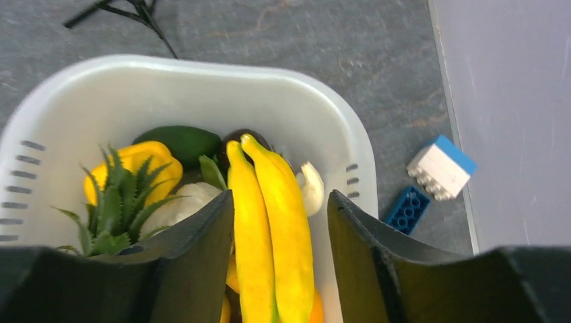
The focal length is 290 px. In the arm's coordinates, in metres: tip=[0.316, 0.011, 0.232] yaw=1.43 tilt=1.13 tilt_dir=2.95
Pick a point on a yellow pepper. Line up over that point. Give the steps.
Yellow pepper: pixel (135, 154)
Going straight down, the gripper lands at: (270, 211)
Offset right in the image ≈ -0.126 m
Offset up in the image ≈ 0.052 m
Image right, in the arm's axes = (cos(yaw), sin(yaw)) = (cos(1.43), sin(1.43)) = (0.140, 0.990)
Image up, in the arm's axes = (-sin(yaw), cos(yaw)) = (-0.990, 0.140)
Move = offset right × image right + offset up × image up = -0.126 × (0.140, 0.990) + 0.052 × (-0.990, 0.140) = (-0.069, -0.117) m
Goal = tip + move = (0.316, 0.011) + (-0.069, -0.117) = (0.247, -0.106) m
Distance to move = √((-0.069)² + (-0.117)²) = 0.136 m
Already lined up (within 0.02 m)? 0.136 ≥ 0.02, so no
